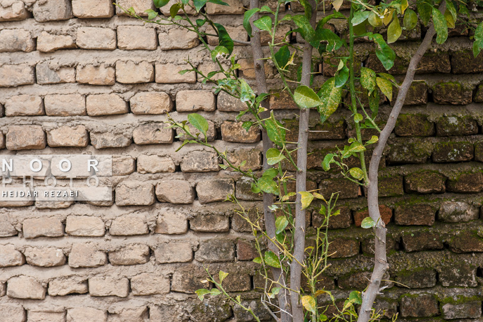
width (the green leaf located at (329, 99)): 48 mm
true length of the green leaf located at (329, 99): 96 mm
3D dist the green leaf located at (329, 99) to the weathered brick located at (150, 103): 480 mm
